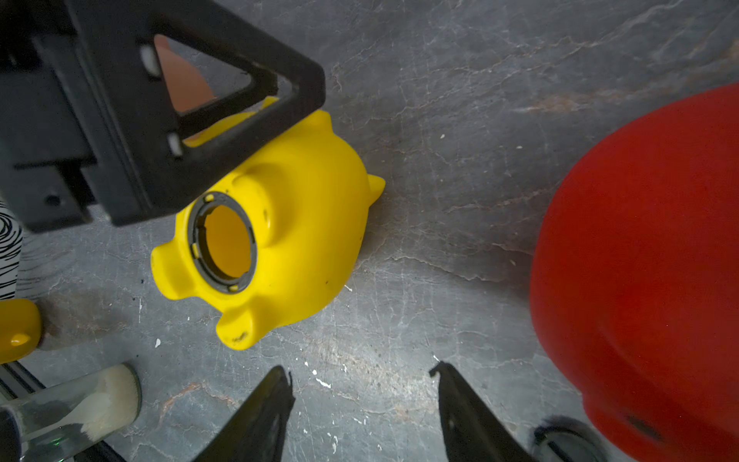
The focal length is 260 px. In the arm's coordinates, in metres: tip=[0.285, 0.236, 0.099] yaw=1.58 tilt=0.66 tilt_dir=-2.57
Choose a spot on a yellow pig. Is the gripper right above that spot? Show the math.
Yellow pig: at (280, 223)
Going straight down, the gripper lands at: (413, 319)
Offset right in the image ≈ -0.032 m
Offset up in the image ≈ 0.052 m
Image right, in the arm's axes = (cos(yaw), sin(yaw)) = (cos(1.58), sin(1.58)) = (-0.009, 1.000)
Image up, in the arm's axes = (-sin(yaw), cos(yaw)) = (-1.000, -0.009)
Move = offset right * image right + offset up * image up = -0.032 * (-0.009, 1.000) + 0.052 * (-1.000, -0.009) = (-0.052, -0.032) m
Goal = tip + move = (0.285, 0.236) + (-0.052, -0.032) = (0.233, 0.204) m
Distance to move = sqrt((-0.052)^2 + (-0.032)^2) = 0.061 m
Lined up (within 0.02 m)? 0.061 >= 0.02, so no
